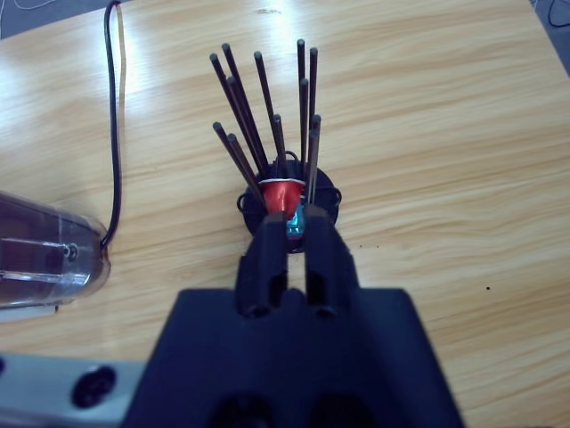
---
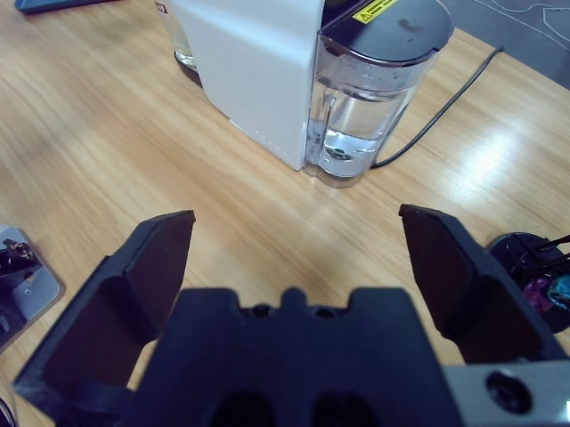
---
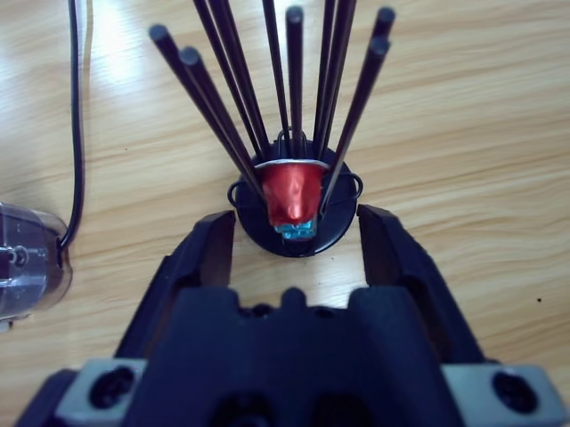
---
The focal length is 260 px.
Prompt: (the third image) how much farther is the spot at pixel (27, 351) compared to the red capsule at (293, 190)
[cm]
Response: 11.5 centimetres, approximately.

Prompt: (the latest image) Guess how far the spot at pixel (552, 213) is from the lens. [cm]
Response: I'd say 24.1 centimetres.

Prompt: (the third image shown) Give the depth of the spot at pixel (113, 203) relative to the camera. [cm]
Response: Roughly 25.1 centimetres.

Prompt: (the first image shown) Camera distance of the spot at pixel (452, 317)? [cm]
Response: Roughly 28.2 centimetres.

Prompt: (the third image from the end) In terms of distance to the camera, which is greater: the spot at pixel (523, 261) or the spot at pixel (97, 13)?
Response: The spot at pixel (97, 13), by depth.

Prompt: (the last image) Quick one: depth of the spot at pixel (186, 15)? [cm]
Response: Roughly 27.9 centimetres from the viewpoint.

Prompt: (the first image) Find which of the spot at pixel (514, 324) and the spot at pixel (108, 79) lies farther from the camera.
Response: I'd go with the spot at pixel (108, 79).

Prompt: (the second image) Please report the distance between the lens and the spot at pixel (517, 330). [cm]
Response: Close to 6.7 centimetres.

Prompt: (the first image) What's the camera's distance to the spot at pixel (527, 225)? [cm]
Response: That's 29.9 centimetres.

